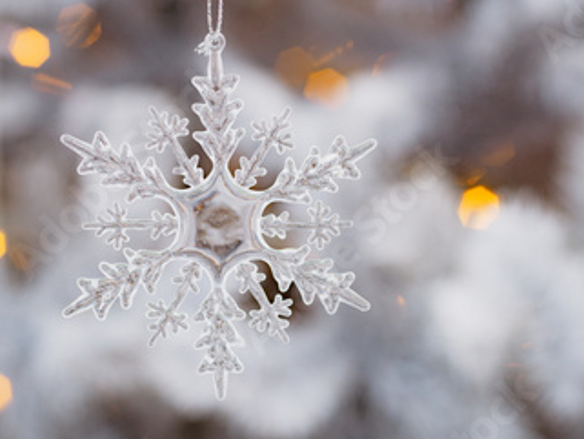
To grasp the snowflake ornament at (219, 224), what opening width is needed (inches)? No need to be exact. roughly 4 inches
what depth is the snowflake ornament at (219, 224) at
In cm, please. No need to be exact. 31 centimeters from the camera.
